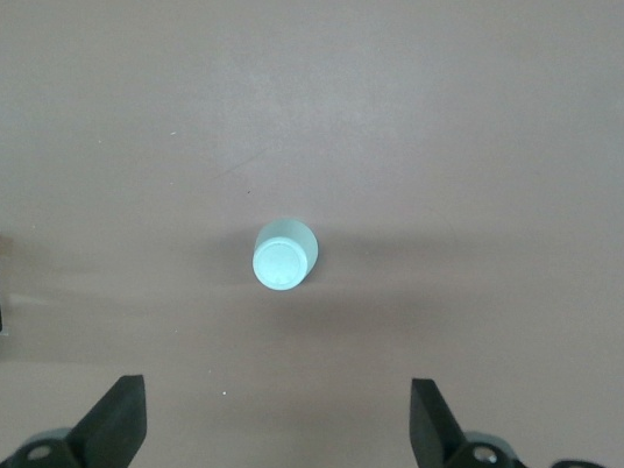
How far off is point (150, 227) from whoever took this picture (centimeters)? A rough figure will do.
55 cm or so.

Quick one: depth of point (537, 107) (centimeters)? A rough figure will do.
Somewhere near 51 cm.

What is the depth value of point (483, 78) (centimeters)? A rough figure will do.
Looks like 51 cm.

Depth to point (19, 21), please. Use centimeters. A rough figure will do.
Roughly 51 cm from the viewpoint.

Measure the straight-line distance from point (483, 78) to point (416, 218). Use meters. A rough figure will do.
Straight line: 0.18 m.

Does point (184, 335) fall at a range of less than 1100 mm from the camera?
Yes.

